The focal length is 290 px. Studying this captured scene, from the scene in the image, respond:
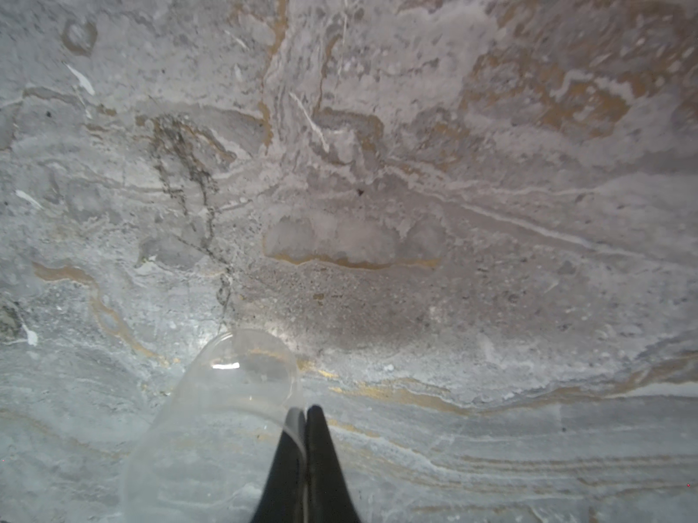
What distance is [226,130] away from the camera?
10.2 cm

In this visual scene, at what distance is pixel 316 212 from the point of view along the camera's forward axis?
11.1cm

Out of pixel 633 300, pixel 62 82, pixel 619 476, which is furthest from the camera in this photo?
pixel 619 476

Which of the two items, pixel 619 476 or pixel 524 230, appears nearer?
pixel 524 230

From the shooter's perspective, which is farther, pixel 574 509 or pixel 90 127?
pixel 574 509

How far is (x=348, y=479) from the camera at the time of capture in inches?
5.68

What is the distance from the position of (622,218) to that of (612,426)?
80 mm

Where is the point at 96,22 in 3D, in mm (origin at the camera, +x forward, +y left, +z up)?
(90, 91, 81)

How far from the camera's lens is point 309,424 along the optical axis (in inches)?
3.25

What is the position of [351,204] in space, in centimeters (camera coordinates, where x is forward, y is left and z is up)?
(11.1, 0.0, 2.0)

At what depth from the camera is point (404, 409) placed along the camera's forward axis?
13.4 cm

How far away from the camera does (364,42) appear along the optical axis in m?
0.097

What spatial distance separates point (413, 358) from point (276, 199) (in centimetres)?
8.3

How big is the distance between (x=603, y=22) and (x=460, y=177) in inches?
2.14

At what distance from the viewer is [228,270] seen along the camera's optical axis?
0.116 m

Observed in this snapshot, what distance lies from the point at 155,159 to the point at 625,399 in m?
0.204

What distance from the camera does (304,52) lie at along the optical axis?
0.318ft

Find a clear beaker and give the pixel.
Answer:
(222,408)
